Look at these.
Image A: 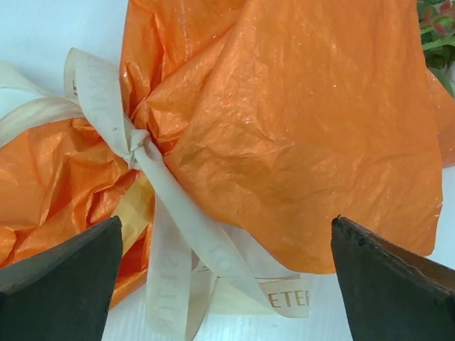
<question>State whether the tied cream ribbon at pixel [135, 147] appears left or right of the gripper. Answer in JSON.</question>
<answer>{"answer": "left"}</answer>
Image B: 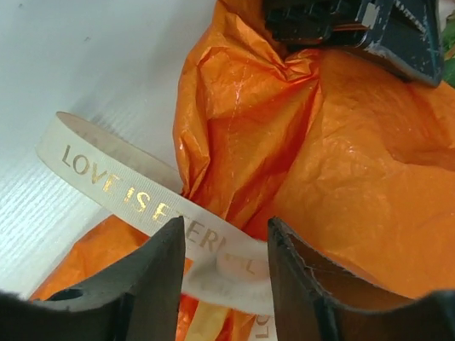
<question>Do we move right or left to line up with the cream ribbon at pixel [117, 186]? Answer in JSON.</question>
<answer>{"answer": "left"}</answer>
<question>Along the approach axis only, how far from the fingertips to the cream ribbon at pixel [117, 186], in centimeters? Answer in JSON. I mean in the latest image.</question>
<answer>{"answer_cm": 2.3}</answer>
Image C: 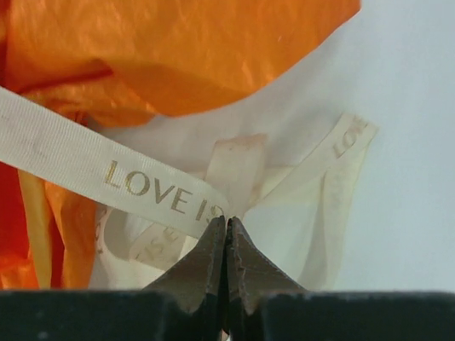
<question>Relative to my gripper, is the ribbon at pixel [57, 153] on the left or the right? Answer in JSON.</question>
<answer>{"answer": "left"}</answer>
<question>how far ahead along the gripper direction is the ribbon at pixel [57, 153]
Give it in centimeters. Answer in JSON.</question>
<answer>{"answer_cm": 0.7}</answer>
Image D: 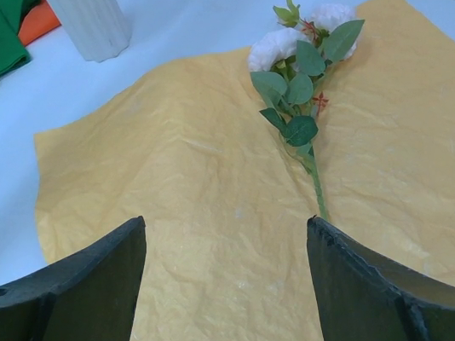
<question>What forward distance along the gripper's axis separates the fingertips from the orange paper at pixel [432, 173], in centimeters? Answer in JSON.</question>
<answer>{"answer_cm": 14.6}</answer>
